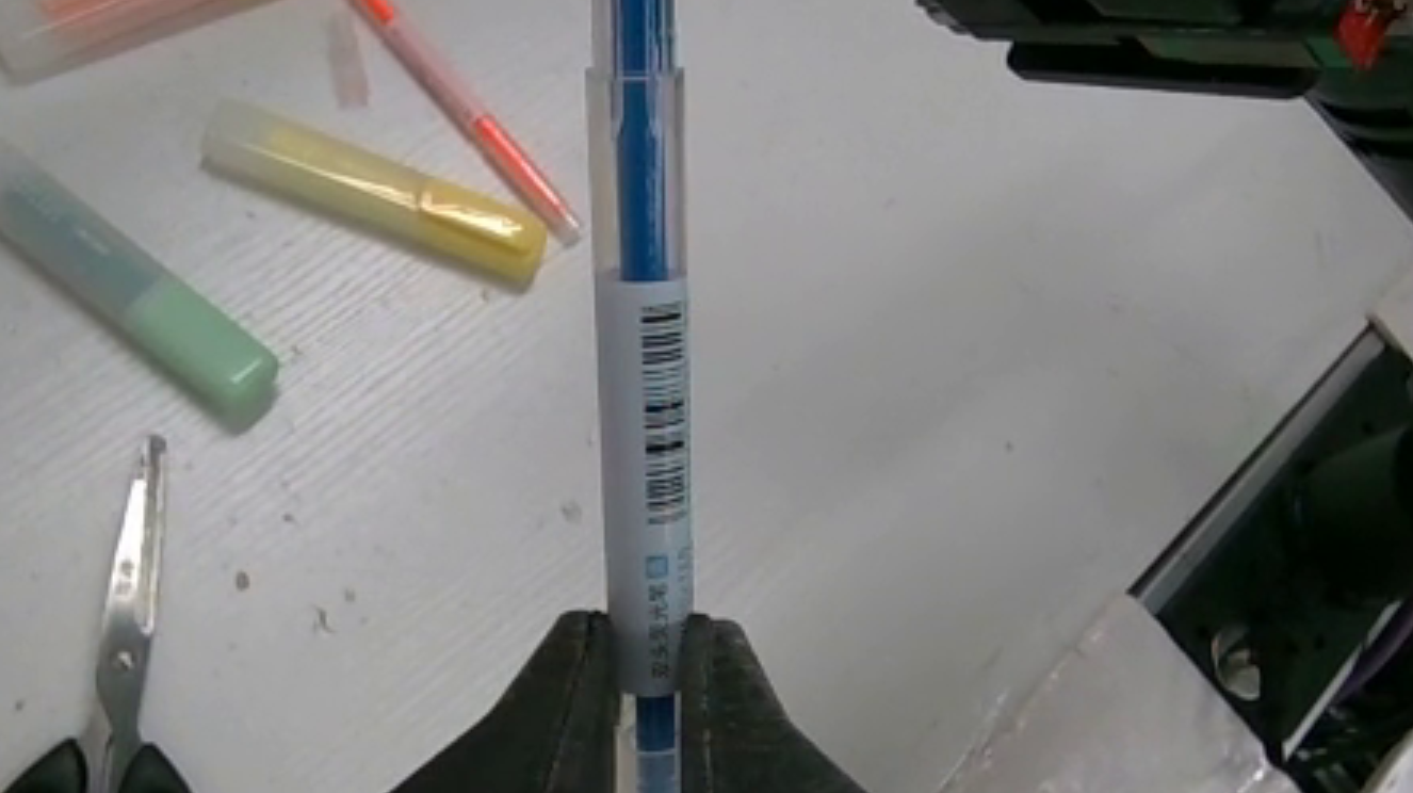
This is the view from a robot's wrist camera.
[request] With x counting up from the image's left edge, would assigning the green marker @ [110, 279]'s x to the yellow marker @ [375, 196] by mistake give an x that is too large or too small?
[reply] too small
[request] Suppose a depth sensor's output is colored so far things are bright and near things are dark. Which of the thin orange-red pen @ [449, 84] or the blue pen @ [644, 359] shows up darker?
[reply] the blue pen
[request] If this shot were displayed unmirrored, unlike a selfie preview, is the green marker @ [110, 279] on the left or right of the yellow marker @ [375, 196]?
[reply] left
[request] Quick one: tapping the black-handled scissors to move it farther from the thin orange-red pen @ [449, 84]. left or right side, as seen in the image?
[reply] right
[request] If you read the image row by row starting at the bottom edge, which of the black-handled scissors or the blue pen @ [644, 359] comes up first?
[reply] the black-handled scissors
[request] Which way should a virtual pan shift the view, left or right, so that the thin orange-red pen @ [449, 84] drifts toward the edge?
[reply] right
